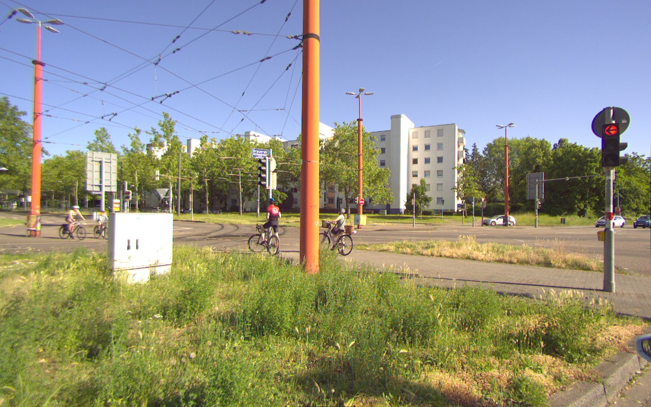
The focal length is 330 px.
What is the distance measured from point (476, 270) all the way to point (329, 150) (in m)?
48.3

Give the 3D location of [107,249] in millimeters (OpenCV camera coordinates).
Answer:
(-4279, 820, 6497)

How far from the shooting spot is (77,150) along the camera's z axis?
62172mm

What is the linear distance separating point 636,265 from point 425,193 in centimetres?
5069

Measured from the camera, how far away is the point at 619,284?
705cm

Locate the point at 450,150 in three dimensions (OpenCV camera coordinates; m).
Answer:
(25.54, -11.03, 69.60)

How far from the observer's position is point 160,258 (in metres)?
7.17

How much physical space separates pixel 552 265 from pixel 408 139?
67171mm

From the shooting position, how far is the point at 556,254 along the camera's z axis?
9805 millimetres

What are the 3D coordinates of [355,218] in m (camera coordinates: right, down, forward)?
(2.65, 1.12, 31.78)

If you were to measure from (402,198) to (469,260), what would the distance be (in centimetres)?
5318

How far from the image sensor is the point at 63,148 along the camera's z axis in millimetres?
62737

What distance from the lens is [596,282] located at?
277 inches

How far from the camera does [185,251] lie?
10.8 m

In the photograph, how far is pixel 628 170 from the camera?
70104 millimetres

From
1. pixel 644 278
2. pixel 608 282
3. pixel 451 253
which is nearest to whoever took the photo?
pixel 608 282

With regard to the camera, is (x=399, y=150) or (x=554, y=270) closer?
(x=554, y=270)

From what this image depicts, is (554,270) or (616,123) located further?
(554,270)

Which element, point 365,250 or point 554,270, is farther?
point 365,250

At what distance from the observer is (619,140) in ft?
21.7

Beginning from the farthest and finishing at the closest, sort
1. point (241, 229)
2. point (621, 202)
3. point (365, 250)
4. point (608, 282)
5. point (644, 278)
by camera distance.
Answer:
point (621, 202) → point (241, 229) → point (365, 250) → point (644, 278) → point (608, 282)

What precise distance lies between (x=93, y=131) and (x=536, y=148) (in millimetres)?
87309

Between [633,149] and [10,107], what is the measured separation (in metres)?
117
